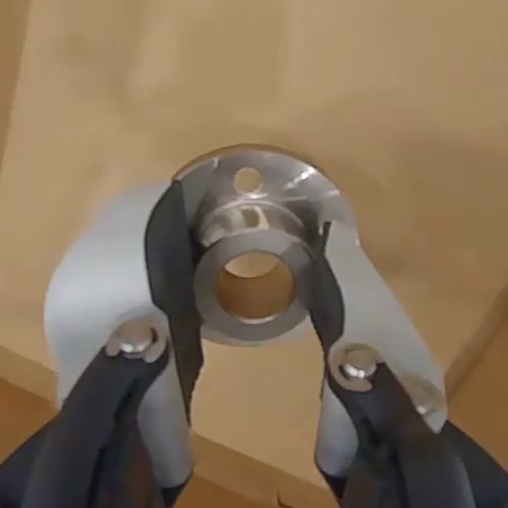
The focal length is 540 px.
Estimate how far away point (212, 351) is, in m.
0.204
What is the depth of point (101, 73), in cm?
16.9
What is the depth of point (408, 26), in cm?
14.8
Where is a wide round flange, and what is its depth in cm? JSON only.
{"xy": [252, 204], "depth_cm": 13.4}
